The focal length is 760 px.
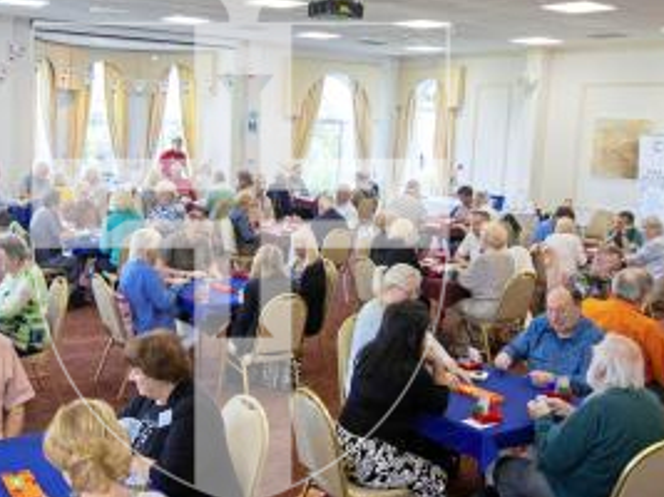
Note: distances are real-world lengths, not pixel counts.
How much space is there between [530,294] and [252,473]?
417 centimetres

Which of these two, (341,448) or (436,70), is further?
(436,70)

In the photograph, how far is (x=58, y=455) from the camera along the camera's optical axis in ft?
6.35

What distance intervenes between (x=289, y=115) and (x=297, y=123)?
0.88 meters

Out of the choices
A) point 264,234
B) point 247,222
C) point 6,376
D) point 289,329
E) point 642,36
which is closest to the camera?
point 6,376

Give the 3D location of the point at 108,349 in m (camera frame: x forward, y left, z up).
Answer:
(6.17, 1.88, -0.84)

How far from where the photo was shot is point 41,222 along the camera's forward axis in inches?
304

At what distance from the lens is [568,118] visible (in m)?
13.6

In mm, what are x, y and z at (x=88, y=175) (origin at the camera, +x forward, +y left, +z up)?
(11214, 3751, 1127)

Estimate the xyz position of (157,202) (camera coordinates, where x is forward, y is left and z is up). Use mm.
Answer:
(7538, 1785, 471)

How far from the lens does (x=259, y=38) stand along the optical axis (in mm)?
2692

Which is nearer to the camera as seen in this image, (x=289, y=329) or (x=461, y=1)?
(x=289, y=329)

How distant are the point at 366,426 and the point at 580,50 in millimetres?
11419

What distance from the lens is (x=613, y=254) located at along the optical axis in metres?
6.29

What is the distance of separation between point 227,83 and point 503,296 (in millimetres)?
4141

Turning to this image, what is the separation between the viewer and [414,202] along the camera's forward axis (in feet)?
26.1

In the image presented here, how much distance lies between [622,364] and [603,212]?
9300 mm

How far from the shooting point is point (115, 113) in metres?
13.6

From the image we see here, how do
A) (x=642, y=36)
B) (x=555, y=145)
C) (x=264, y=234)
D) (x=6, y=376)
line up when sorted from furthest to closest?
(x=555, y=145) → (x=642, y=36) → (x=264, y=234) → (x=6, y=376)

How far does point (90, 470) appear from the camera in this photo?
1.92 m

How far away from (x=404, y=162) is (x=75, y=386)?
20.4ft

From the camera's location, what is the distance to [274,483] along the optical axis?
4.26m

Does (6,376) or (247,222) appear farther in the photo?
(247,222)
